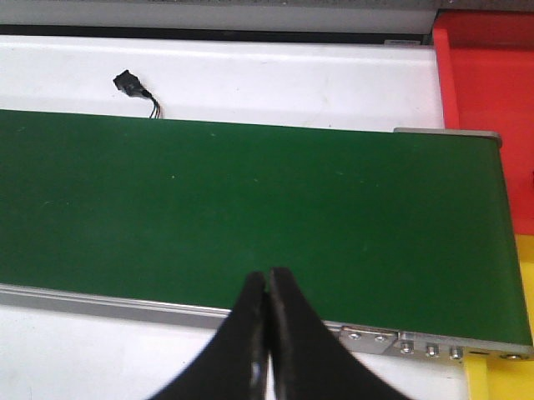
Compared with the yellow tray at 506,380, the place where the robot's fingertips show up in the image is higher.
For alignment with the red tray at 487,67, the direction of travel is right.
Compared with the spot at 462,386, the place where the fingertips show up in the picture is higher.
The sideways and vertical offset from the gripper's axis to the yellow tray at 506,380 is 16 centimetres right and 15 centimetres down.
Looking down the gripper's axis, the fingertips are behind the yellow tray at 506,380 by 13 centimetres.
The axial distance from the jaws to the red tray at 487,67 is 35 centimetres.
